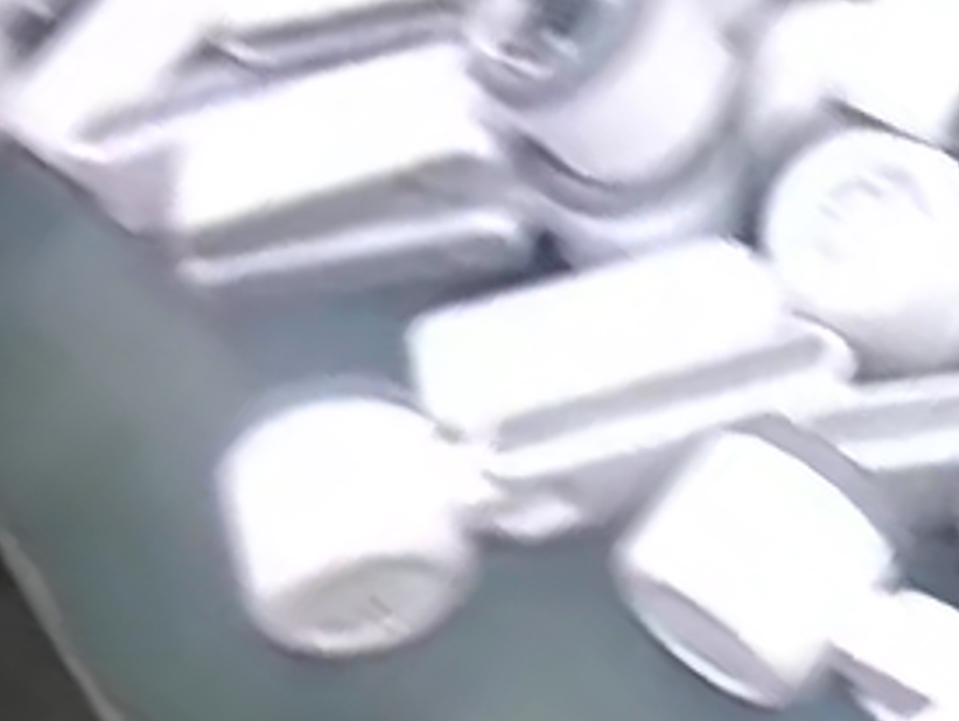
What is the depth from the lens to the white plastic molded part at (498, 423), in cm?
53.8
